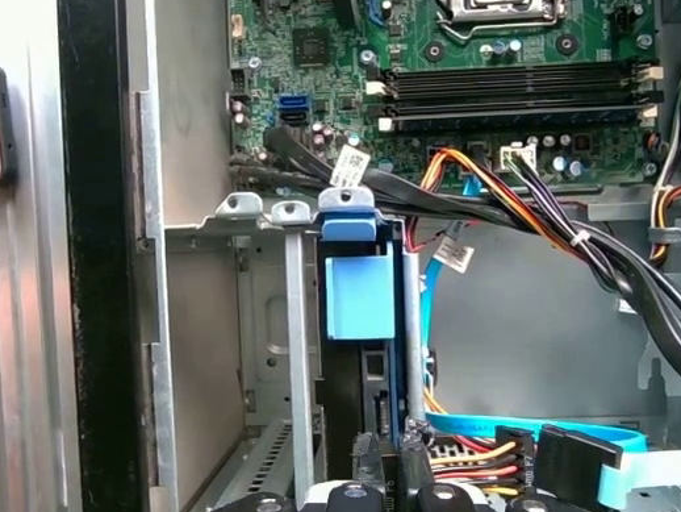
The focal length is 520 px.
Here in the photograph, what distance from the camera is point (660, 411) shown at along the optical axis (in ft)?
0.999

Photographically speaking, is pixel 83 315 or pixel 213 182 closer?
pixel 83 315

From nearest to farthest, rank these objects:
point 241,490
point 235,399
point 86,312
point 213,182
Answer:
point 86,312
point 241,490
point 213,182
point 235,399

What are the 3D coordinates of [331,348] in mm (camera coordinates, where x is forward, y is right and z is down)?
(169, -3, 30)

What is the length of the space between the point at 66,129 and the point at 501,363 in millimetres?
264

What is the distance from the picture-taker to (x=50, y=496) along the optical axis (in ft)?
1.145

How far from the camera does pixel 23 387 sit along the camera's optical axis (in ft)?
1.136

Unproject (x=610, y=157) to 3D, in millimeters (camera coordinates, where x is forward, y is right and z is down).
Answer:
(290, 154, -56)

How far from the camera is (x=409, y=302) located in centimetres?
17.3

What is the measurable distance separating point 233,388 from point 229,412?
14 mm

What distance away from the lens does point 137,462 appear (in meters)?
0.155

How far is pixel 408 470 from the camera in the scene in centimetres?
13.3

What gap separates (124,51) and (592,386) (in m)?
0.304

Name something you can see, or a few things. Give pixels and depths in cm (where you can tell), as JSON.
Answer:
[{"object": "coloured cables", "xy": [516, 213]}, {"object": "grey drive cage", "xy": [246, 312], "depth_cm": 32.4}, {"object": "disk", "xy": [364, 325], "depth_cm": 16.4}]

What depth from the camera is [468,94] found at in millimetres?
287

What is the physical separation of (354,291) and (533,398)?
8.07 inches

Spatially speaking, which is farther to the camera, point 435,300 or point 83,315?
point 435,300

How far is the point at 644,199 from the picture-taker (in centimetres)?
29.5
